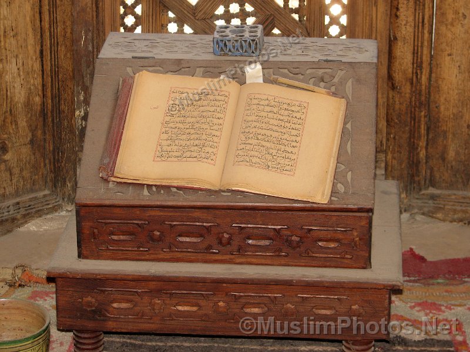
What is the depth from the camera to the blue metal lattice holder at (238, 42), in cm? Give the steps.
Edges: (212, 40), (263, 40)
True size parallel to the image plane ≈ 18.6 cm
Apparent size = 263 - 212 = 51 px
Focal length ≈ 770 px
Depth = focal length × true size / apparent size = 770 × 18.6 / 51 = 280.8 cm
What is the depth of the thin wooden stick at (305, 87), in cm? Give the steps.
Edges: (270, 77), (340, 96)
True size parallel to the image plane ≈ 25.0 cm
Apparent size = √((340 - 270)² + (96 - 77)²) = 73 px
Depth = focal length × true size / apparent size = 770 × 25.0 / 73 = 263.7 cm
